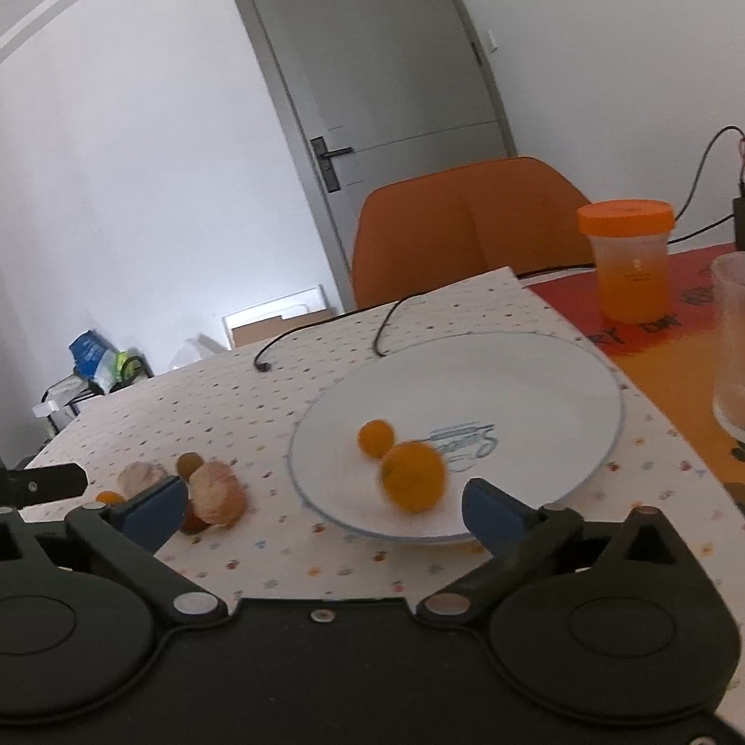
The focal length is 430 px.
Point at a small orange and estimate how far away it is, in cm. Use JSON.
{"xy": [414, 473], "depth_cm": 21.3}
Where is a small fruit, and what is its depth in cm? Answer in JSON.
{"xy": [187, 463], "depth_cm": 33.3}
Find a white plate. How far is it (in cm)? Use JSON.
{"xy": [522, 411], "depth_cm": 26.6}
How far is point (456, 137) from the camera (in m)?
1.45
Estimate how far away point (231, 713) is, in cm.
3.6
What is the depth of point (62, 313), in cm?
191.1
